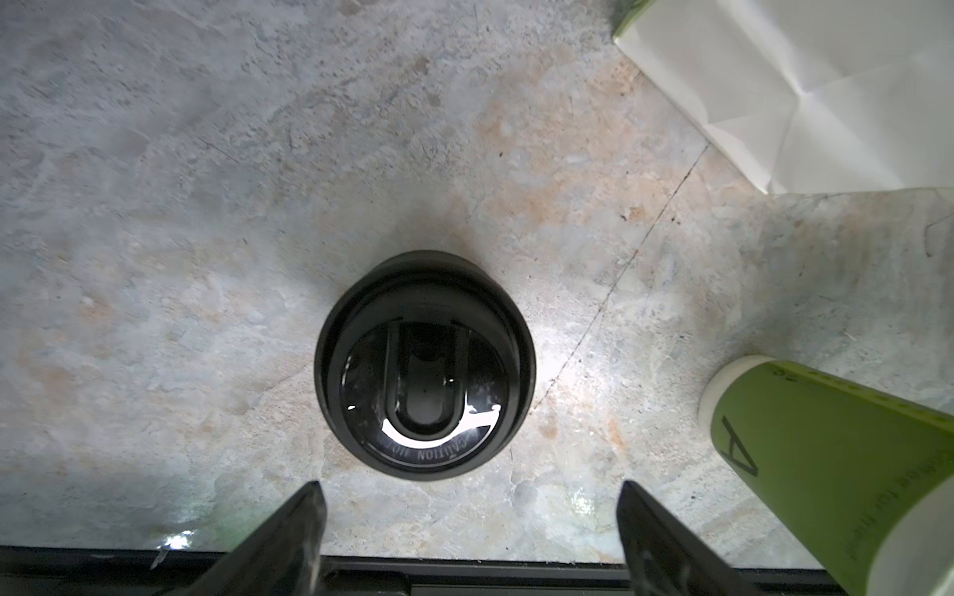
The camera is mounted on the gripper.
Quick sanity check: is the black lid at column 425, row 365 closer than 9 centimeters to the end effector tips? yes
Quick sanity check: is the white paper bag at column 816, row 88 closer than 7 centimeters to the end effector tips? no
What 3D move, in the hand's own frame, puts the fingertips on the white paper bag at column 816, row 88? right by 11.0 centimeters, up by 9.8 centimeters and forward by 6.2 centimeters
